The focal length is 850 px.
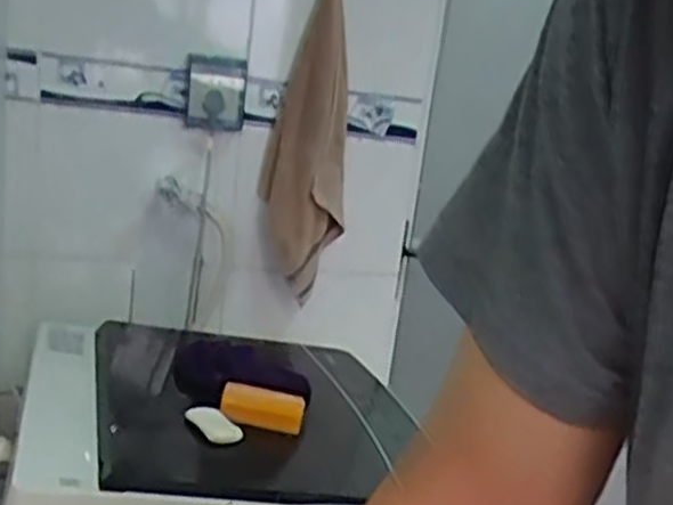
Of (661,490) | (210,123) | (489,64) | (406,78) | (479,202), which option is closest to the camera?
(661,490)

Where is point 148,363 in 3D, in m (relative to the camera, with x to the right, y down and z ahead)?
(-0.333, 0.196, 1.500)

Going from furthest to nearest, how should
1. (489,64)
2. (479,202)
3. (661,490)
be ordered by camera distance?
(489,64)
(479,202)
(661,490)

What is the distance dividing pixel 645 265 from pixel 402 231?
1456 millimetres

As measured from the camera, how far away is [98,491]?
90.5 cm

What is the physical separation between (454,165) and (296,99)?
0.49m

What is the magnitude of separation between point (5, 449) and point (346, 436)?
2.636ft

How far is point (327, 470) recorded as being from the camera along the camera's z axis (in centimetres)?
167.5

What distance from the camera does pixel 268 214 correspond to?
4.982 ft

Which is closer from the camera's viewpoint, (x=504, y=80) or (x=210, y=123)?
(x=210, y=123)

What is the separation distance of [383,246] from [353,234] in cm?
10.9

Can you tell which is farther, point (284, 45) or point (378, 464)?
point (378, 464)

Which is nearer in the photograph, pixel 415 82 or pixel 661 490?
pixel 661 490

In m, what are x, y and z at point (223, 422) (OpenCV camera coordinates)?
(-0.145, 0.217, 1.080)

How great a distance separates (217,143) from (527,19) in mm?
778

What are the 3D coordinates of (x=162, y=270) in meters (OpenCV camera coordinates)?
(-0.311, 0.033, 1.516)

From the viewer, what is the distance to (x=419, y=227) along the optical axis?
1.79 m

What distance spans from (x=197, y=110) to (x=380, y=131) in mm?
343

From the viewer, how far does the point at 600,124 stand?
285mm

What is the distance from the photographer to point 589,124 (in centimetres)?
28.9

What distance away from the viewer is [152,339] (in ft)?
4.92

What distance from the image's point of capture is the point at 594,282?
298 mm

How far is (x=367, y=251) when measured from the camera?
66.47 inches
